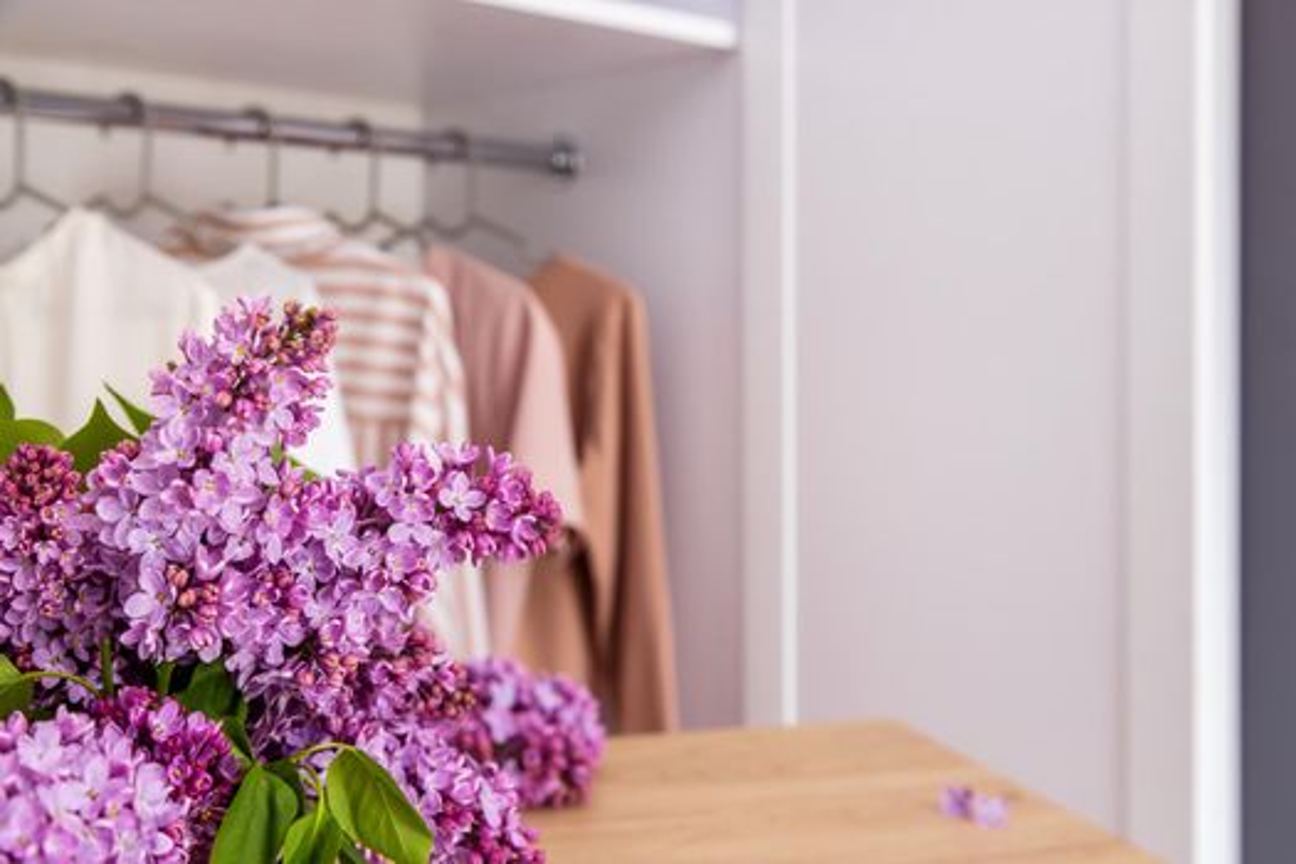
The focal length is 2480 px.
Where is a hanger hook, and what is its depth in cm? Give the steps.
Pixel: (146, 144)
Edges: (134, 92), (144, 201)
Apparent size = √((144 − 134)² + (201 − 92)²) = 109 px
Real size ≈ 13.8 cm
Distance = focal length × real size ÷ apparent size = 2480 × 13.8 ÷ 109 = 314.0 cm
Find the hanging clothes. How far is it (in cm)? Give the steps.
Pixel: (618, 509)
Edges: (588, 267), (623, 731)
Apparent size = √((623 − 588)² + (731 − 267)²) = 465 px
Real size ≈ 62.7 cm
Distance = focal length × real size ÷ apparent size = 2480 × 62.7 ÷ 465 = 334.4 cm
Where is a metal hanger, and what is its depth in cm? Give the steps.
Pixel: (467, 220)
Edges: (393, 233), (544, 255)
Apparent size = √((544 − 393)² + (255 − 233)²) = 153 px
Real size ≈ 21.7 cm
Distance = focal length × real size ÷ apparent size = 2480 × 21.7 ÷ 153 = 351.7 cm
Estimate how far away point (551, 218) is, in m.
3.650
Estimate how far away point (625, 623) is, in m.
3.361
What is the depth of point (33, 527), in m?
1.707
